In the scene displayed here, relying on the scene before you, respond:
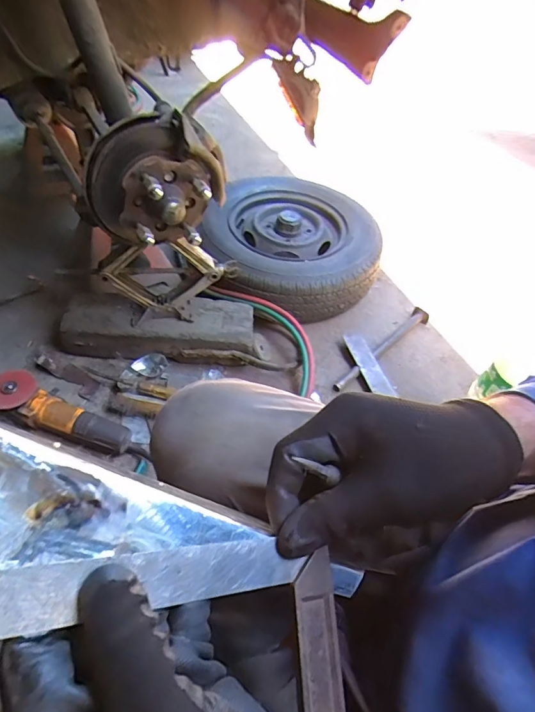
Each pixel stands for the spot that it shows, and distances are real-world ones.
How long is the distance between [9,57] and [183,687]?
85.3 cm

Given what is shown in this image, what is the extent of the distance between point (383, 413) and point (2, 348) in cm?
102.7

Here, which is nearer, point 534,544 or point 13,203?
point 534,544

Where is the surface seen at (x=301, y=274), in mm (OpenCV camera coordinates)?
(83, -202, 1070)

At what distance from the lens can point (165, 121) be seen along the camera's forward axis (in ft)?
2.106

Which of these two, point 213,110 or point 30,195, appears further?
point 213,110

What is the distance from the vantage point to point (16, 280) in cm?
114.1

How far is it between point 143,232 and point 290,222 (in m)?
0.604

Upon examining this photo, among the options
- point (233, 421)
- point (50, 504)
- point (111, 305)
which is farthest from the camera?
point (111, 305)

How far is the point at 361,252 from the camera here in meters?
1.165

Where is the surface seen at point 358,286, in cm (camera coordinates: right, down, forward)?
(23.8, -18.4, 113.8)

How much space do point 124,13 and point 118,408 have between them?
70.4 centimetres

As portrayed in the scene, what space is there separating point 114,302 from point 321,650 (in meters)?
0.874

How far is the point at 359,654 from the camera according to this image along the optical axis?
324 millimetres

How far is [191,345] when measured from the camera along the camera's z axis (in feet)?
3.215

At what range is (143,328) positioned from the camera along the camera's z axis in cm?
95.5

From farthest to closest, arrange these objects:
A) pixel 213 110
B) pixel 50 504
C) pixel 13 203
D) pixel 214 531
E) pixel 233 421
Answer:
pixel 213 110
pixel 13 203
pixel 233 421
pixel 214 531
pixel 50 504

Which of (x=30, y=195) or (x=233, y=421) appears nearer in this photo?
(x=233, y=421)

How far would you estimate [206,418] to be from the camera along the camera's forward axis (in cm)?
35.7

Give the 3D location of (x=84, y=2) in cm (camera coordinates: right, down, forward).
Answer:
(-23.3, -45.1, 55.2)

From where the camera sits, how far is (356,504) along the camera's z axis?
0.248m

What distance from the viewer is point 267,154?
1.828 meters

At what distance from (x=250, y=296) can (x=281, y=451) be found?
82.6cm
